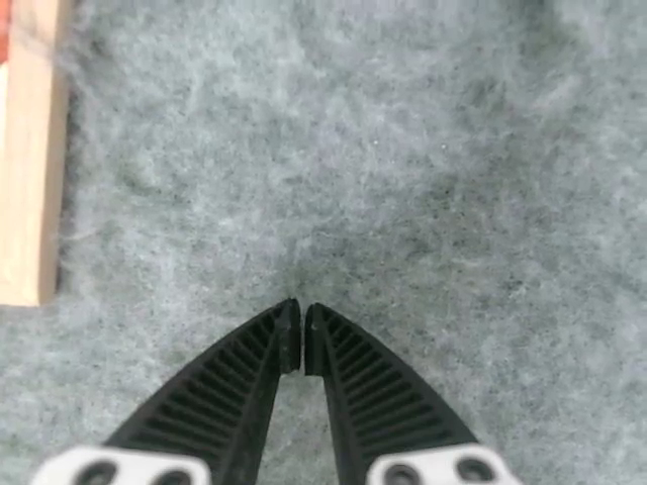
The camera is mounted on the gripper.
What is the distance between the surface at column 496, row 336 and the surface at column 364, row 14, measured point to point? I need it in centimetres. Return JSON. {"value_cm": 9.5}
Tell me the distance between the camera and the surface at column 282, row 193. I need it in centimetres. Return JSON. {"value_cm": 12.2}
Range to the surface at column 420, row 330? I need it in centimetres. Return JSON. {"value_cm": 13.0}
